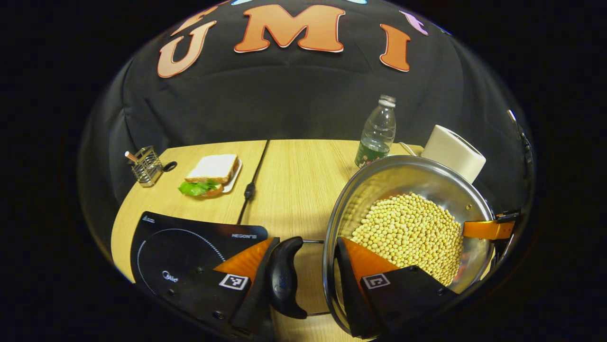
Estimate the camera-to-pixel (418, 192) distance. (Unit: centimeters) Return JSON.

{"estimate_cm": 20.8}

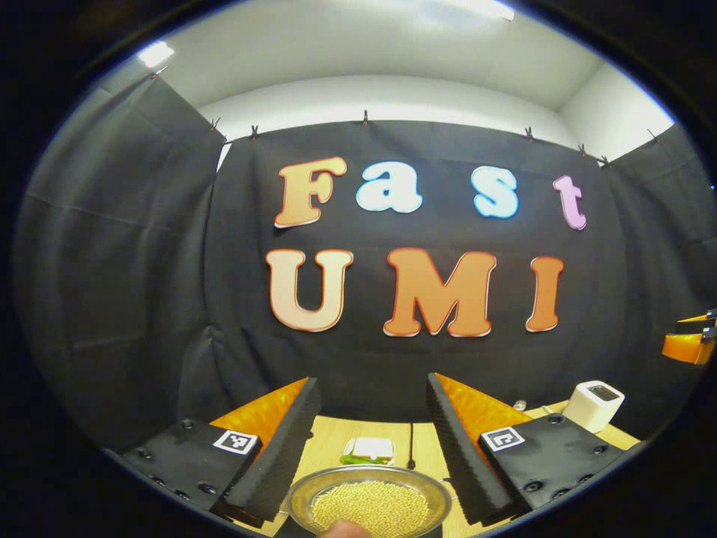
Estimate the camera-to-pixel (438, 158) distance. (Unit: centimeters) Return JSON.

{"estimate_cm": 67.5}

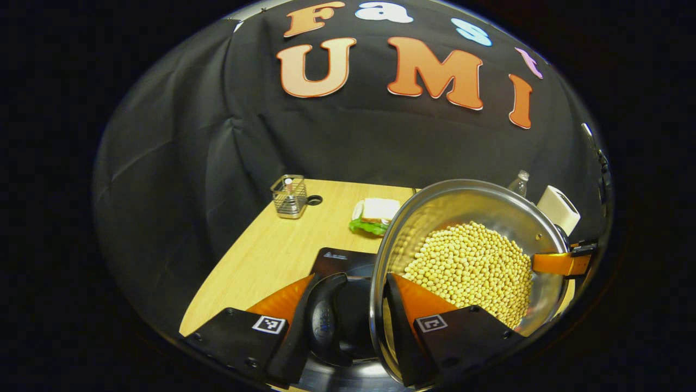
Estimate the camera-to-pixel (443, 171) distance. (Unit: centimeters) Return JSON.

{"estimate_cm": 58.4}

